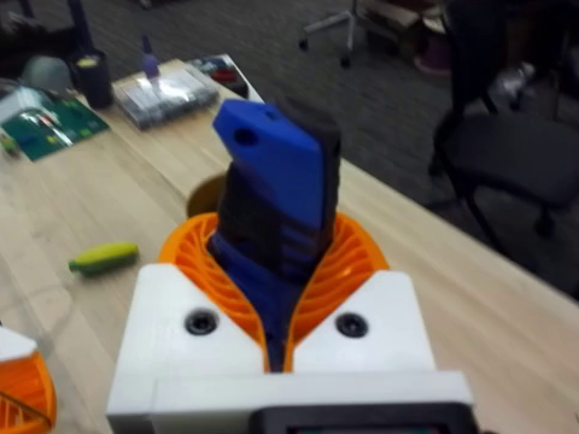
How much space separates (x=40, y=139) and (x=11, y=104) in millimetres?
185

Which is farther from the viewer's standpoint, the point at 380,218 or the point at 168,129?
the point at 168,129

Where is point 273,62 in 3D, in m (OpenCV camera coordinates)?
(-0.116, -1.089, 3.081)

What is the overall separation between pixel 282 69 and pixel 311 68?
20.2 cm

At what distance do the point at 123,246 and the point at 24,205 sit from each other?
9.25 inches

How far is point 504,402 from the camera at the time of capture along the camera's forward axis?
0.54m

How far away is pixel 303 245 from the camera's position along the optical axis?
6.68 inches

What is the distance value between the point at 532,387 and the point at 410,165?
176.4cm

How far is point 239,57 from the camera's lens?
3.13 m

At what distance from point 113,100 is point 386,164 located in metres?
1.54

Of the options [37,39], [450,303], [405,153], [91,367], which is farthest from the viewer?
[405,153]

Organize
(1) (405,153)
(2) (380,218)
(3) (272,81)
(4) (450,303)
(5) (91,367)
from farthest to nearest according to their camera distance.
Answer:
1. (3) (272,81)
2. (1) (405,153)
3. (2) (380,218)
4. (4) (450,303)
5. (5) (91,367)

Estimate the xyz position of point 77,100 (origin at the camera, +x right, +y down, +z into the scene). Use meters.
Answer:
(-0.483, -0.266, 0.977)

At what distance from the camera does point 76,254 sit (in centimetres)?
65.7

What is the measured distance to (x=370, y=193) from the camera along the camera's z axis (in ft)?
2.74

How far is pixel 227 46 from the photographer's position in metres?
3.25

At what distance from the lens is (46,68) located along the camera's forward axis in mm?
1082

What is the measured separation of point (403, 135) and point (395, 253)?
1.85 metres

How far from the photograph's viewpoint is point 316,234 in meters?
0.17

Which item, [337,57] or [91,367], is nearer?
[91,367]

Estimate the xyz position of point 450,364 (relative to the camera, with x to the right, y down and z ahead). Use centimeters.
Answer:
(20.1, 18.6, 56.9)

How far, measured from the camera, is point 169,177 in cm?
81.9
